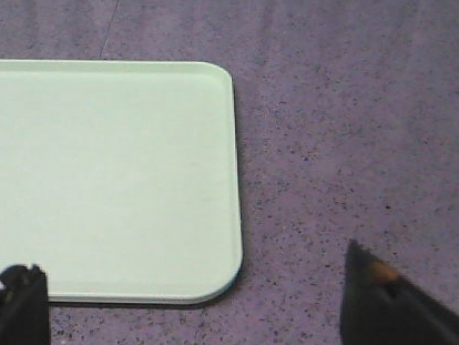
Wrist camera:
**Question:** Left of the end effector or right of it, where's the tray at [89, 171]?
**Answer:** Left.

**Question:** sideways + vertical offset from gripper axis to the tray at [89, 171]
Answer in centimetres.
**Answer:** Move 7 cm left and 9 cm down.

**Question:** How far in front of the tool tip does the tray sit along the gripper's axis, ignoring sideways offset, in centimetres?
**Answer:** Estimated 28 cm.

